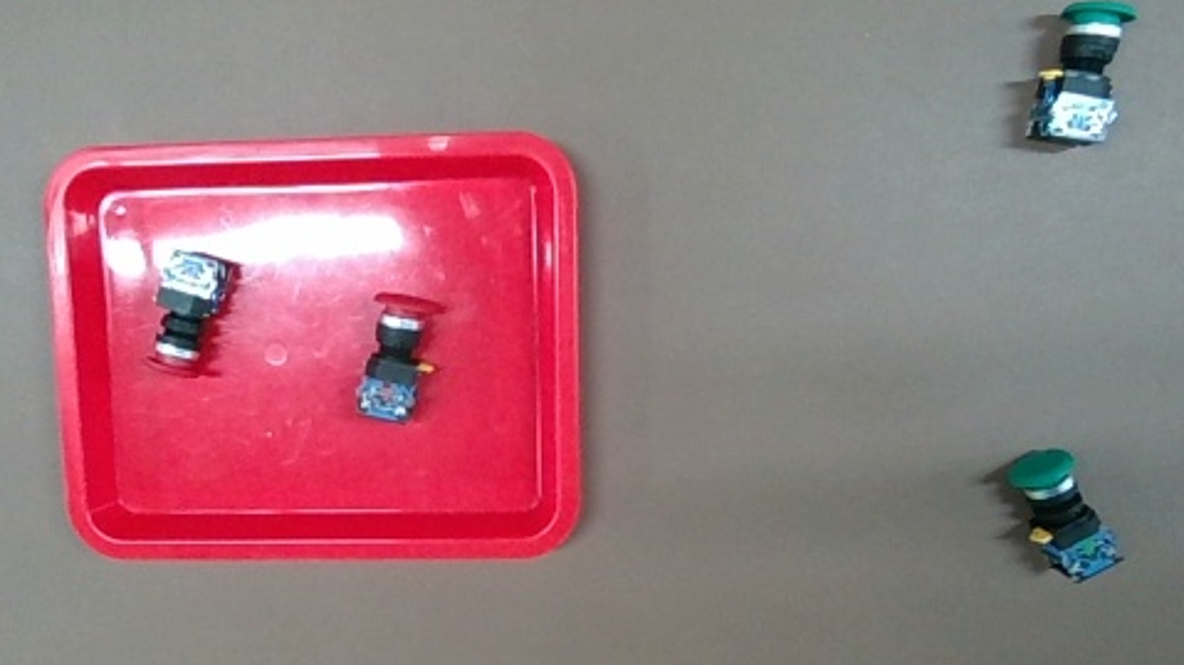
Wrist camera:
The red tray at pixel (248, 458): how wide (centimetres)? Just the number.
Answer:
33.5
How far away does the red tray at pixel (248, 458) sit from the point where this was shot (centimetres)? Just the number.
Answer:
64.3
